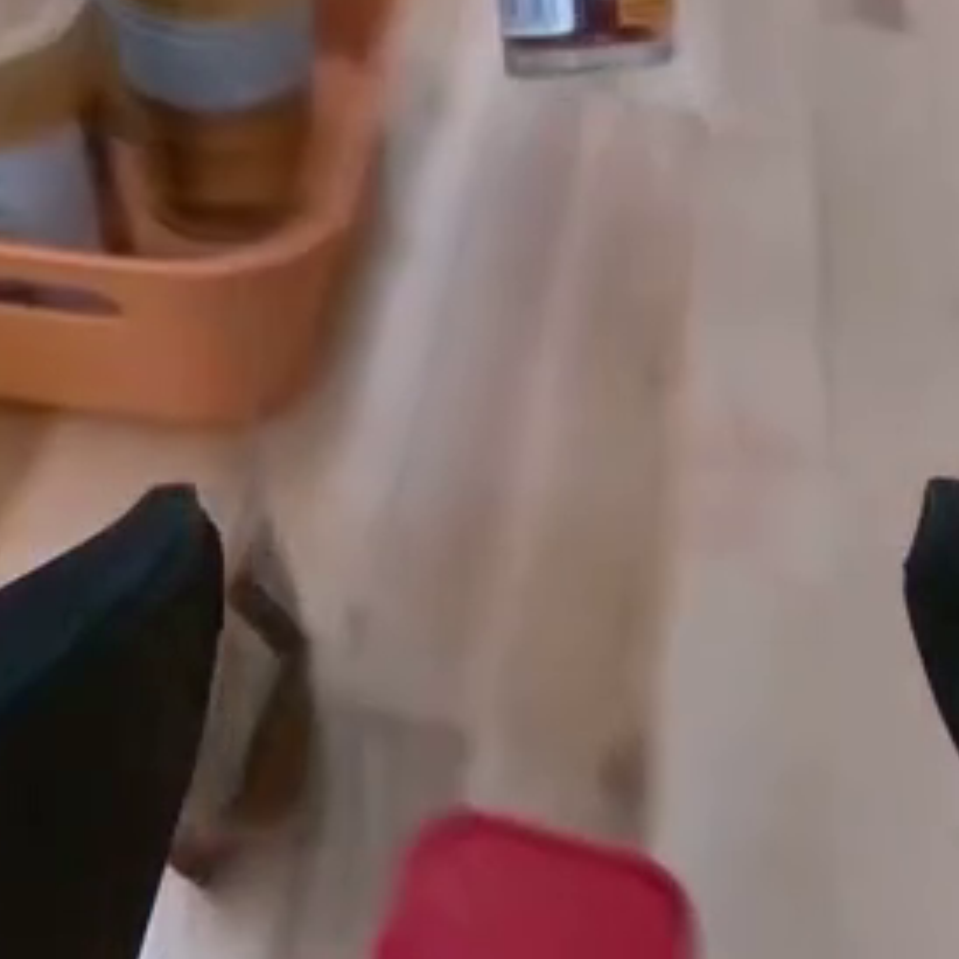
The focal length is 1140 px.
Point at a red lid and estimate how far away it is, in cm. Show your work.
Pixel: (523, 897)
Opposite edges: (400, 889), (680, 889)
Size in pixels = 680 - 400 = 280 px
Actual size ≈ 4.4 cm
Distance from the camera = focal length * actual size / size in pixels = 1140 * 4.4 / 280 = 17.9 cm
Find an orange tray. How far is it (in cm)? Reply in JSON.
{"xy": [187, 348], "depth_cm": 28.7}
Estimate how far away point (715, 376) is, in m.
0.356
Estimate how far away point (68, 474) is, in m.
0.314
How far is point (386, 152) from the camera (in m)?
0.414
